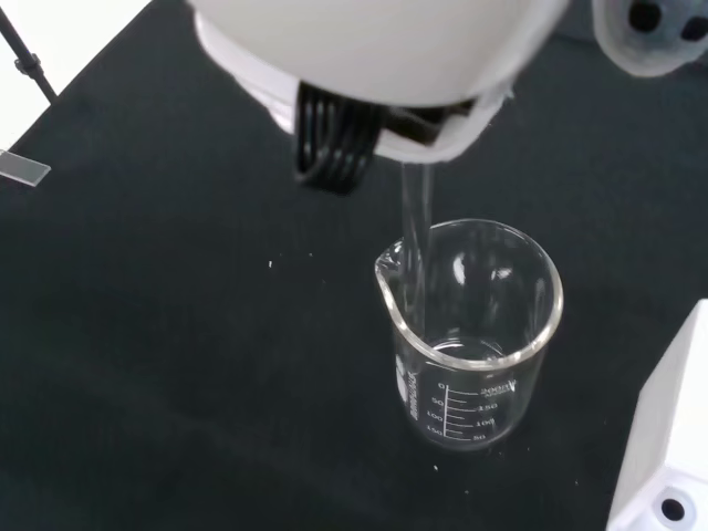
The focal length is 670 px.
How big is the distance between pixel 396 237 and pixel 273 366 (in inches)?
4.21

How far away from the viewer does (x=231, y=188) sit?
43.7 cm

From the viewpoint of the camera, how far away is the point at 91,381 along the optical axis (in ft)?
1.206

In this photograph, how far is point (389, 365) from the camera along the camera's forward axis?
35.7 centimetres

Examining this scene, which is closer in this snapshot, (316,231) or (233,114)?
(316,231)

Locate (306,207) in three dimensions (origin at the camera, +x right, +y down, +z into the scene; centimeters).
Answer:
(-3.1, -3.7, 42.3)

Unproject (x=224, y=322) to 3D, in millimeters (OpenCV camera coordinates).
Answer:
(-75, 32, 381)

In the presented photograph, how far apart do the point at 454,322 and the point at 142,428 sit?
168mm

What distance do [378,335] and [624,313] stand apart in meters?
0.131

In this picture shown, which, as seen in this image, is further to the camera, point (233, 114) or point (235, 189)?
point (233, 114)

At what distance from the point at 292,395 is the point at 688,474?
0.621 feet

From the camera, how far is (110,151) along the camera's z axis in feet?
1.529

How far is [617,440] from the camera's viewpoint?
32.4 cm

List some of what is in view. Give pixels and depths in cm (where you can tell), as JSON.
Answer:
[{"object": "rod", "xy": [414, 249], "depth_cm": 28.4}, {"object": "beaker", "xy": [474, 330]}]

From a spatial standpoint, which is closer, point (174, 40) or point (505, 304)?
point (505, 304)

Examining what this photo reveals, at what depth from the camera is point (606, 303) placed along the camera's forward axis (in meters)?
0.365

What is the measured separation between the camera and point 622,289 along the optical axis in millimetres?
369

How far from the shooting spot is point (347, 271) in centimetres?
39.2
